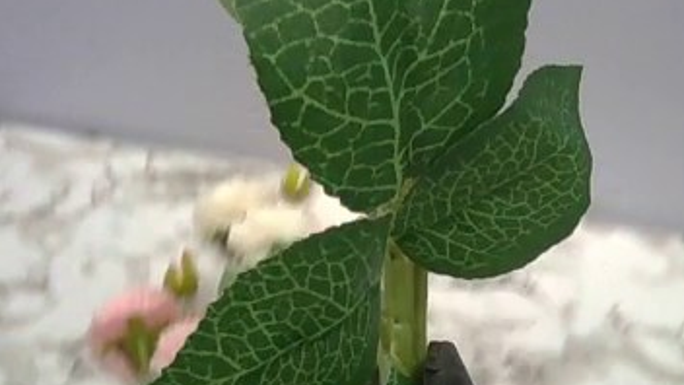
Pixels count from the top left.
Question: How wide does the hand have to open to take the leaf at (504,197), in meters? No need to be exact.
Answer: 0.03 m

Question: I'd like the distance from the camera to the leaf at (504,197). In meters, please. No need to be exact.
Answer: 0.11 m

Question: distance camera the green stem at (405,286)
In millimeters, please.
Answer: 118 mm

